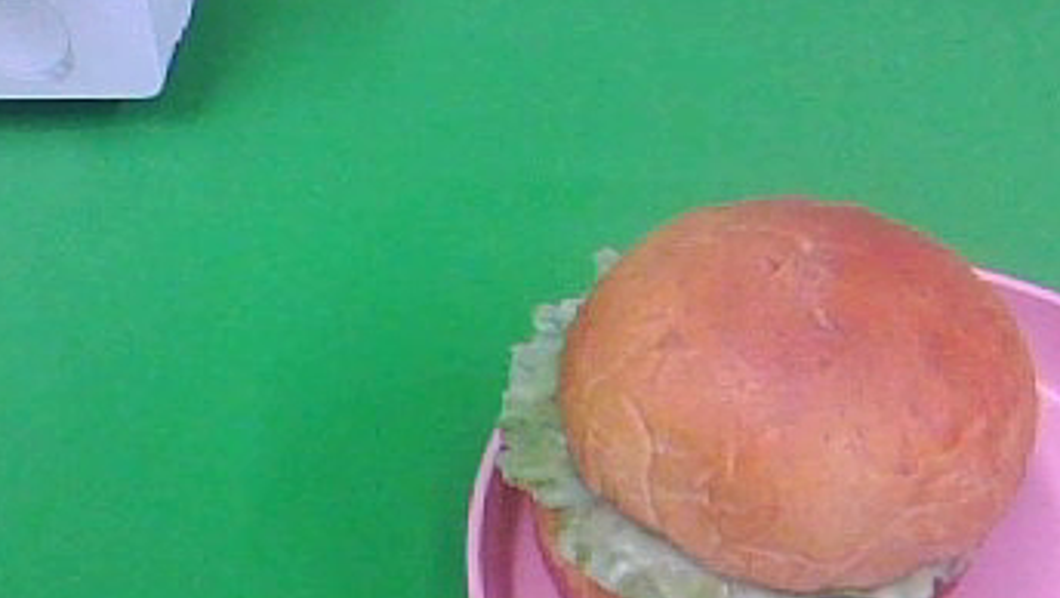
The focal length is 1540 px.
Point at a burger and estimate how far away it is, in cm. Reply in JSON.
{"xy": [781, 411], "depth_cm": 32.8}
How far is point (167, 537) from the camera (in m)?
0.432
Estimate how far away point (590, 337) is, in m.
0.363
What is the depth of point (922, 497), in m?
0.323
